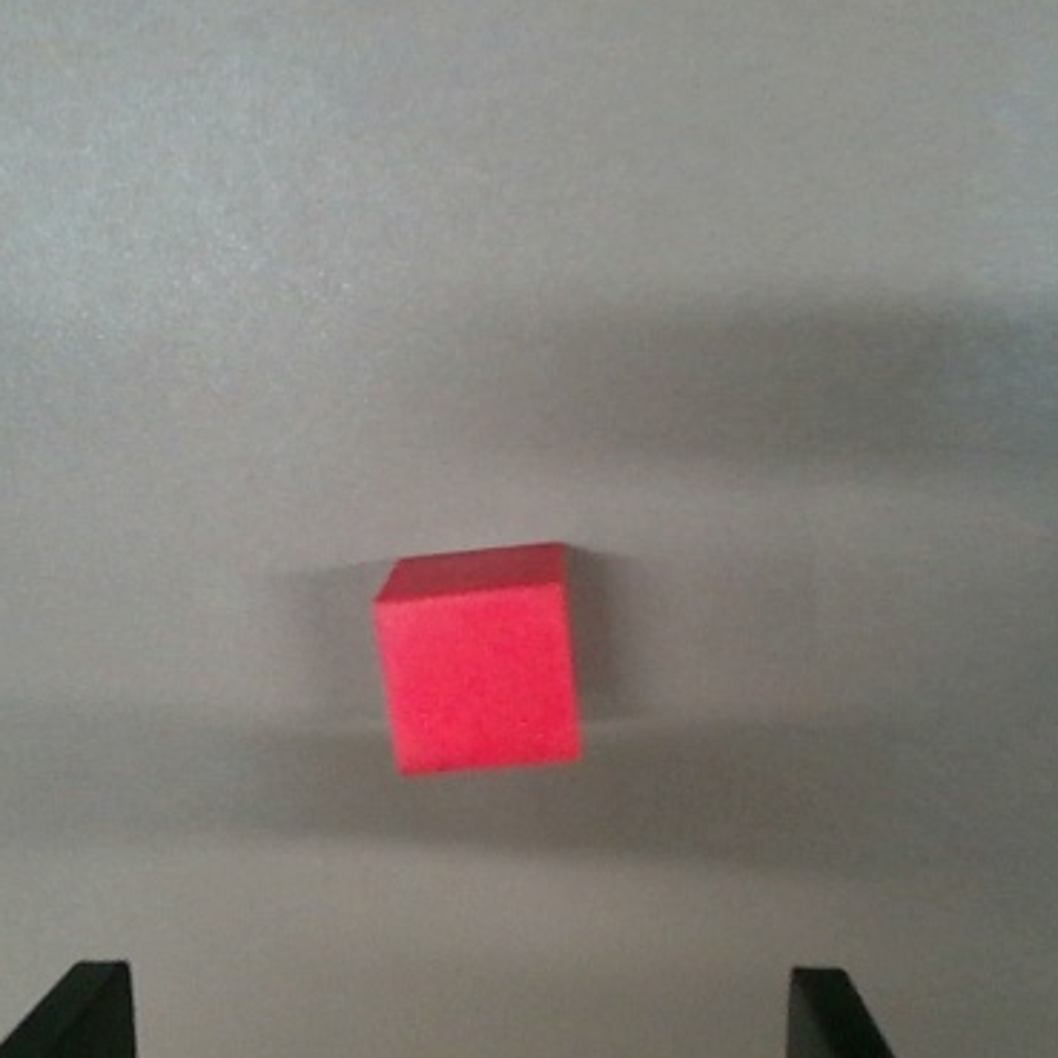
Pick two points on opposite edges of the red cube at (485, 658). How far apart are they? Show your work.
Real span ~ 3.3 cm
Edge pixels: (383, 667), (572, 651)
Span in the image = sqrt((572 - 383)**2 + (667 - 651)**2) = 190 px
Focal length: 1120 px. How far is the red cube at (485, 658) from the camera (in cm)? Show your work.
Depth = focal length * real span / span in the image = 1120 * 3.3 / 190 = 19.5 cm
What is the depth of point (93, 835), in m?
0.243
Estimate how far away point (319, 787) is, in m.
0.238
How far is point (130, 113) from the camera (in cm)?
20.3
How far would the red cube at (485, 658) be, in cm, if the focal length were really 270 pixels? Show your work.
Depth = focal length * real span / span in the image = 270 * 3.3 / 190 = 4.7 cm
